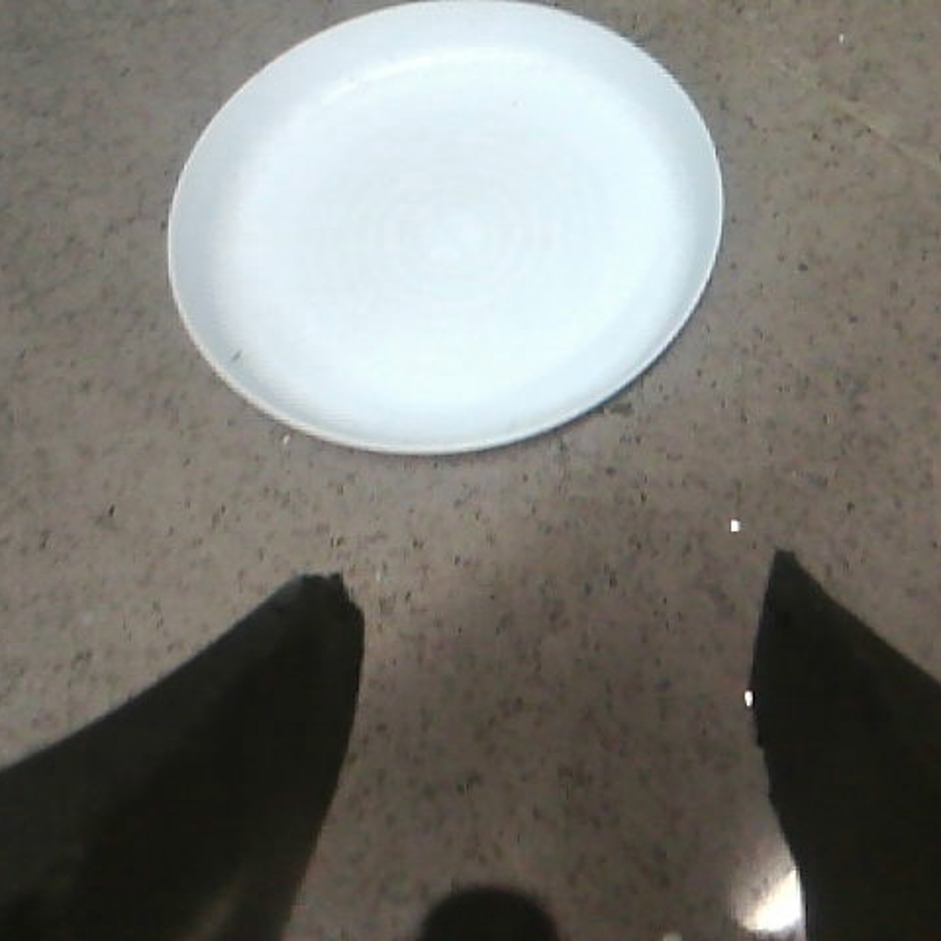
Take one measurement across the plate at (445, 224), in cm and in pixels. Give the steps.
Physical size ~ 18.2 cm
Opposite edges: (169, 226), (720, 226)
Size in the image = 720 - 169 = 551 px
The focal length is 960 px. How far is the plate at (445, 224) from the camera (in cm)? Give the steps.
Distance = focal length * physical size / size in the image = 960 * 18.2 / 551 = 31.7 cm
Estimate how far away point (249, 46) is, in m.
0.381
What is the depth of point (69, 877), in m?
0.063
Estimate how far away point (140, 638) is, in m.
0.285
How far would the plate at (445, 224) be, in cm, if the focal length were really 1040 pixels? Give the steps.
Distance = focal length * physical size / size in the image = 1040 * 18.2 / 551 = 34.4 cm
